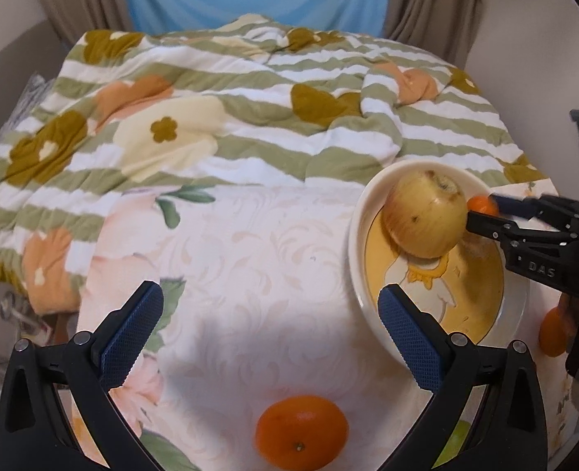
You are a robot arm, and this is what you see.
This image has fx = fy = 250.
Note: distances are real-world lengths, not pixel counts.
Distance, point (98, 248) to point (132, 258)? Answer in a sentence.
The segment joining point (98, 248) and point (132, 258) has a length of 4.5 centimeters.

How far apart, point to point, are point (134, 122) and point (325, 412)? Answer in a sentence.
The actual distance between point (134, 122) and point (325, 412) is close to 64.5 centimeters.

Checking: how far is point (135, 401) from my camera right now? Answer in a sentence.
Looking through the camera, point (135, 401) is about 14.6 centimeters away.

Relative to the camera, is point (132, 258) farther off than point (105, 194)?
no

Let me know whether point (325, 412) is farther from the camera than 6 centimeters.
yes

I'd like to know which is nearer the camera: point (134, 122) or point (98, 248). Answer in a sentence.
Depth-wise, of point (134, 122) and point (98, 248), the nearer is point (98, 248).

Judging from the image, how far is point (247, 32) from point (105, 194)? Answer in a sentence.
The segment joining point (247, 32) and point (105, 194) has a length of 77.8 centimeters.

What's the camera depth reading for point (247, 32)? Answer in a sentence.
Point (247, 32) lies at roughly 72.7 centimeters from the camera.

